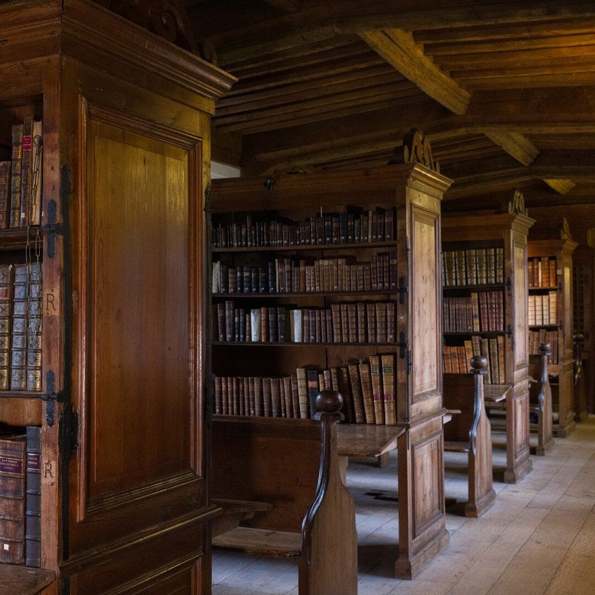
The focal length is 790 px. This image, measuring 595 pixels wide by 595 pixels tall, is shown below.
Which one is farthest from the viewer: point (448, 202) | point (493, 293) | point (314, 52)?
point (448, 202)

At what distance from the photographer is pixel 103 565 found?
89.6 inches

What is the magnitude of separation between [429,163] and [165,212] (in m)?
2.76

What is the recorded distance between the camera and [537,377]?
28.7ft

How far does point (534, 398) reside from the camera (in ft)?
29.2

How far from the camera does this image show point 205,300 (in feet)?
9.07

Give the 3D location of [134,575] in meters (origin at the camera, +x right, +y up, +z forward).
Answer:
(-0.50, -0.85, 2.40)

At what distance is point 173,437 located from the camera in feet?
8.63

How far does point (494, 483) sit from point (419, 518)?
241 cm

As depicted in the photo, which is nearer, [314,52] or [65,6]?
[65,6]

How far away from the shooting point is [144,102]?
2482 millimetres

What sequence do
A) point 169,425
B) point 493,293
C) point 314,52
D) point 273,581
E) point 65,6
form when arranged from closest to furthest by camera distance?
1. point 65,6
2. point 169,425
3. point 273,581
4. point 314,52
5. point 493,293

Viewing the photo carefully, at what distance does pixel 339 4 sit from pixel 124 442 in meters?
3.06

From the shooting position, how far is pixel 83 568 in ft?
7.20

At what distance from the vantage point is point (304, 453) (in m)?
4.68

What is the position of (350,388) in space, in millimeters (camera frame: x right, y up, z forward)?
(324, -550, 4770)

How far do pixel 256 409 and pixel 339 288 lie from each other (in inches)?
36.0

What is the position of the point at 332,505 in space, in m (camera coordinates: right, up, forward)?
(0.15, -0.87, 3.29)

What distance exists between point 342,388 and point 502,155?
543cm

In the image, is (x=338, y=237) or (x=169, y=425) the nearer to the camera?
(x=169, y=425)

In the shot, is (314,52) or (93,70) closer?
(93,70)

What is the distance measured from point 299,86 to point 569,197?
20.4 ft

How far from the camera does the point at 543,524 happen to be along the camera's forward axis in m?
5.47
